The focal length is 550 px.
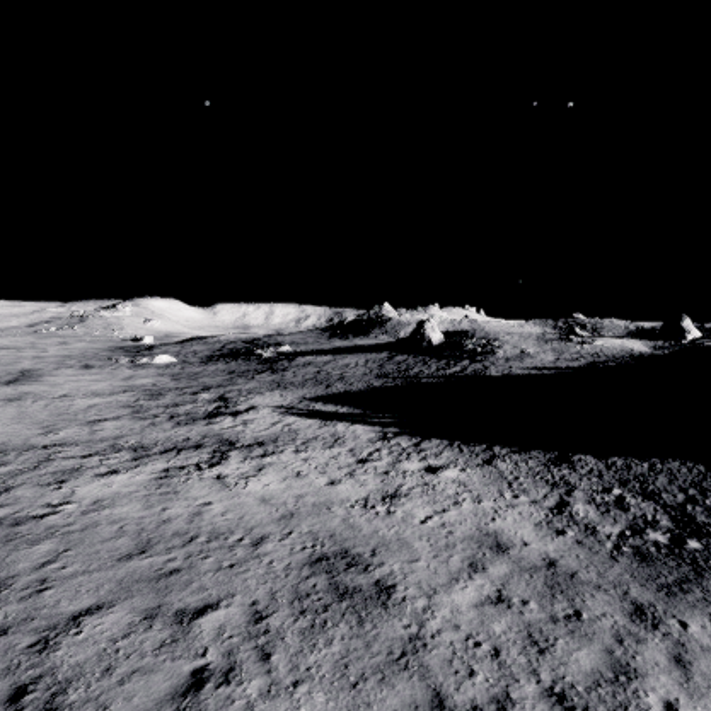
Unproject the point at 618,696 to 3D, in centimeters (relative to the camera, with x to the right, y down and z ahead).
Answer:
(436, 578, 1052)

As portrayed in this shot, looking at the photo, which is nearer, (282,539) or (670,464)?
(282,539)

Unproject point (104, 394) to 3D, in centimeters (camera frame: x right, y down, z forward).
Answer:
(-1974, 314, 4088)

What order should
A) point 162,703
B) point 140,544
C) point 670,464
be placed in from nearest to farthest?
point 162,703
point 140,544
point 670,464

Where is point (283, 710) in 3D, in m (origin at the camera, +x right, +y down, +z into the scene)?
(-1.20, 5.60, 9.04)

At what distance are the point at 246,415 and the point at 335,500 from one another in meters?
17.3

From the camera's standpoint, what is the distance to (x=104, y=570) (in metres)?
12.9

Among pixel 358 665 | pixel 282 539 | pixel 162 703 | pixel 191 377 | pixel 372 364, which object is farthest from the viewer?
pixel 372 364

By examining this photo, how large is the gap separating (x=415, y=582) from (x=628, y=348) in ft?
182

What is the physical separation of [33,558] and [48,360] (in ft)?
208

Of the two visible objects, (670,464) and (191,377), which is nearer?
(670,464)

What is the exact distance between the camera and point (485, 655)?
11264 millimetres

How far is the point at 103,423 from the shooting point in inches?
1176

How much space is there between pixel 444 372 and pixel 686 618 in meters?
38.8

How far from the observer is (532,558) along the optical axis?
1619 centimetres

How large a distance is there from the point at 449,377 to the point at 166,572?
126 ft

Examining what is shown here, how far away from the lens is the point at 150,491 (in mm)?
18890

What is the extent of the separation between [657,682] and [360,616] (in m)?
5.36

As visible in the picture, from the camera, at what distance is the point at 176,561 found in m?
13.7

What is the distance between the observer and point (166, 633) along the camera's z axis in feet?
35.0

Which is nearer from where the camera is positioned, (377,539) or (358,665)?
(358,665)

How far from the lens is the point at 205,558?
14109mm

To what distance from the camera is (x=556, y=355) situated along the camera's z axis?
5889 centimetres
